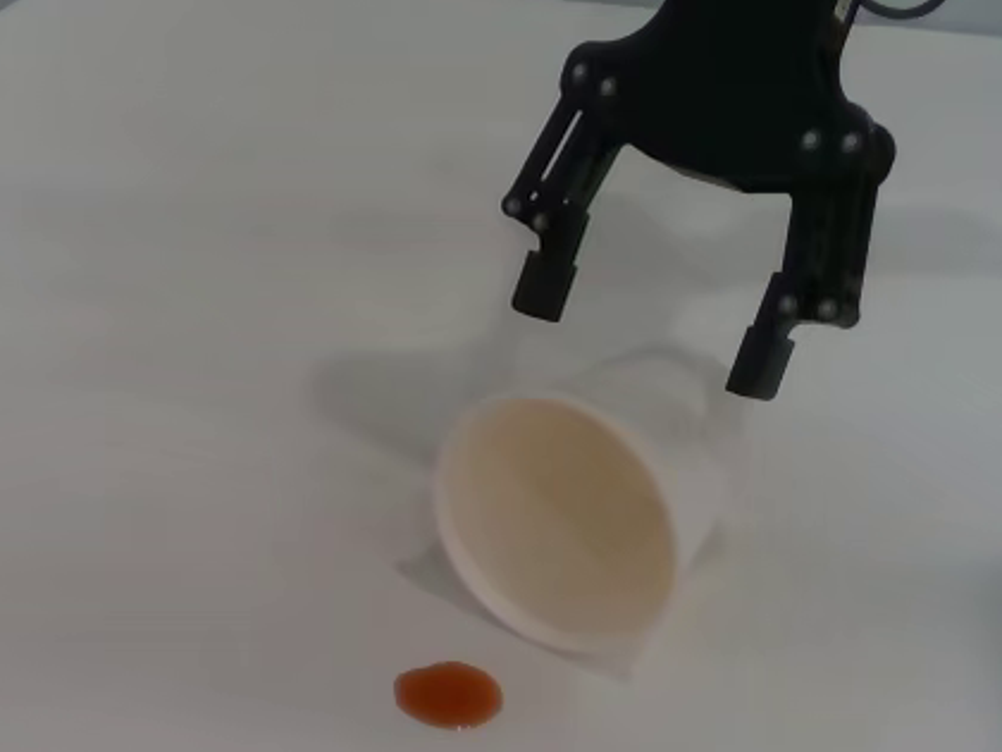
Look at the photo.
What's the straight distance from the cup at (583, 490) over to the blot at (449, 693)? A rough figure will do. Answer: 3 inches
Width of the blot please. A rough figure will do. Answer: 1 inch
